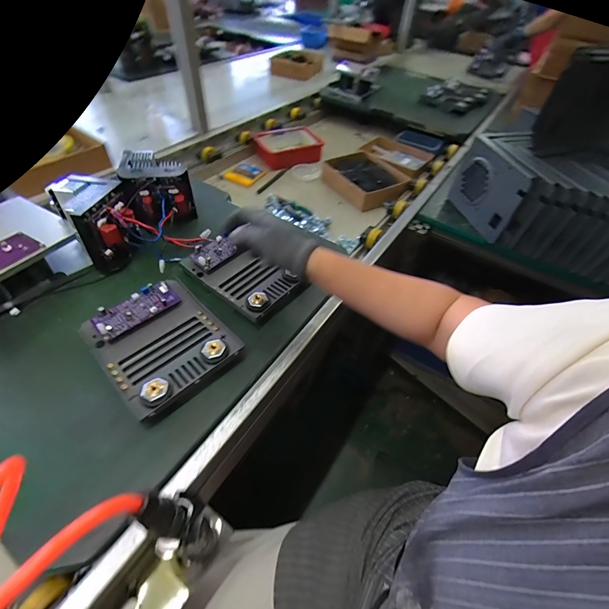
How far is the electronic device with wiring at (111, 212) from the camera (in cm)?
57.1
